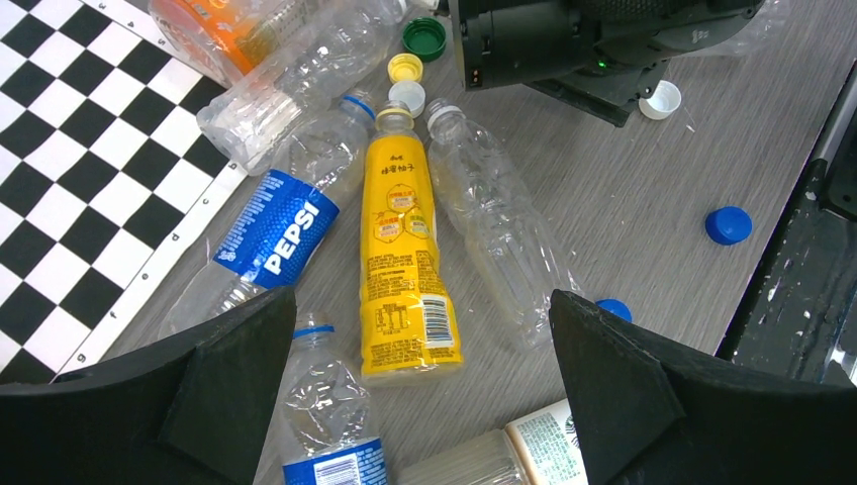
Since the white cap located at x=665, y=105 won't move, the bottle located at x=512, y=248 must go to the right in the image to meet it.
The photo shows the bottle, relative to the blue cap located at x=727, y=221, on the left.
The vertical direction in the picture that takes the blue cap located at x=727, y=221 to the white cap located at x=665, y=105 is up.
Toward the white cap located at x=665, y=105, the bottle must move in the image in this vertical direction: up.
